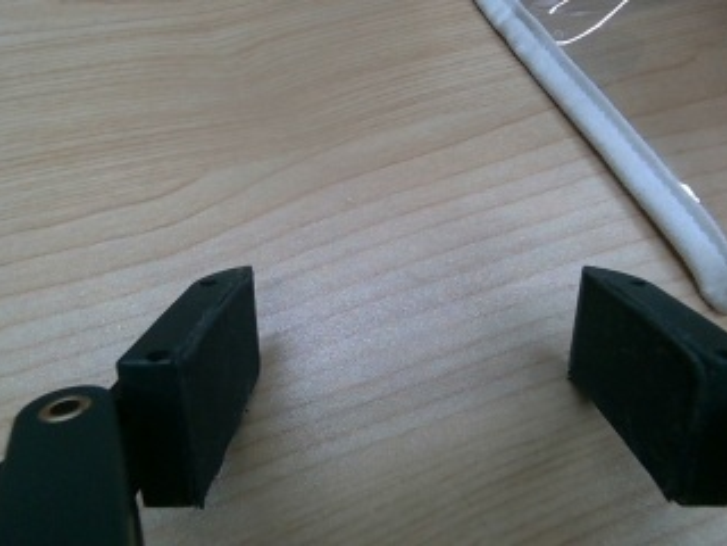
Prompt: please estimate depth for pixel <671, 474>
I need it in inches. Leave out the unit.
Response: 3

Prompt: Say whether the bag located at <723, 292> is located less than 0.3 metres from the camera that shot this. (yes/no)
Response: Yes.

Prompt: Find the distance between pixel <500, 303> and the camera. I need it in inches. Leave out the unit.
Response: 5

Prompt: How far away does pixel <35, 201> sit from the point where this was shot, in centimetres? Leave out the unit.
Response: 13

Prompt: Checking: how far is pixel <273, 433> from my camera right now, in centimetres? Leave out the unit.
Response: 10

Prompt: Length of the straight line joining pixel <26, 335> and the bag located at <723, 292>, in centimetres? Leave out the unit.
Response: 16

